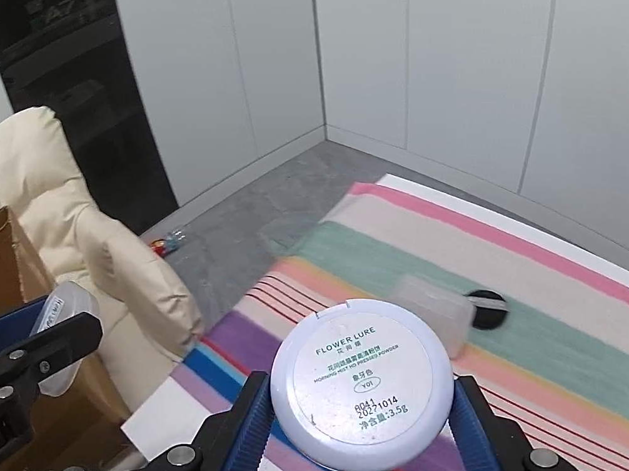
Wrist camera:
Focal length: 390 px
In a list sorted by increasing x-coordinate, would an object exactly at the image centre come after or before the cardboard box near (94,414)?
after
To find the striped multicoloured cloth near (598,369) in a copy of this photo rotated 180 degrees, should you look on the right or left?
left
Is the right half of the image free of the part of the striped multicoloured cloth near (598,369)?
no
Ignoring the half of the frame that the part of the cardboard box near (94,414) is in, which half remains to look at, left or right?
right
